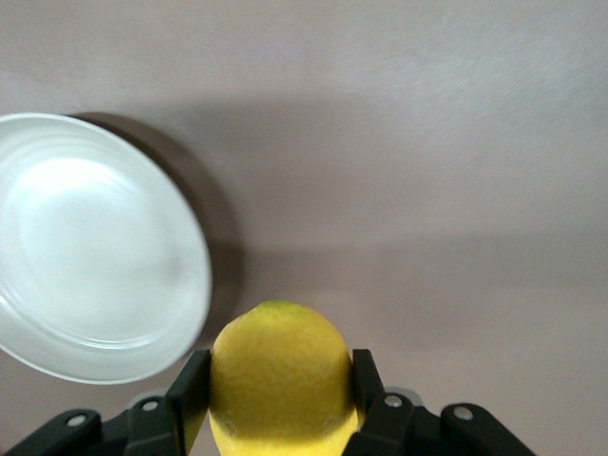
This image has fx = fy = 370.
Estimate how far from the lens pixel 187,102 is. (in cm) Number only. 22.8
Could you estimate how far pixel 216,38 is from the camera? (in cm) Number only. 21.6
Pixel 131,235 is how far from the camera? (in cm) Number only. 24.8
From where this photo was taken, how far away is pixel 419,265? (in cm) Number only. 24.4
